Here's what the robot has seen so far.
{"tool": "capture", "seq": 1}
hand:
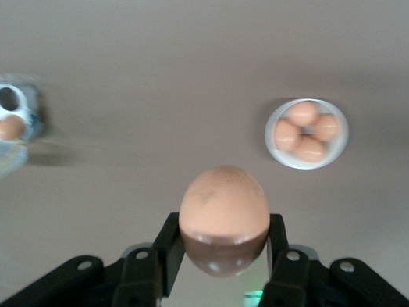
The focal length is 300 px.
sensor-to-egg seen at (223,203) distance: 5.5 in
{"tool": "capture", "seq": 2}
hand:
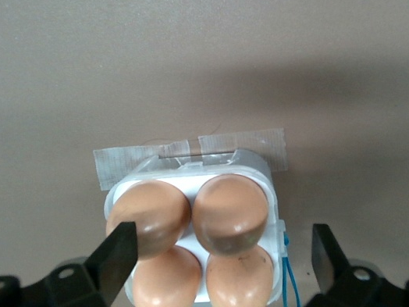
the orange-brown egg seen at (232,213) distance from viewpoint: 6.1 in
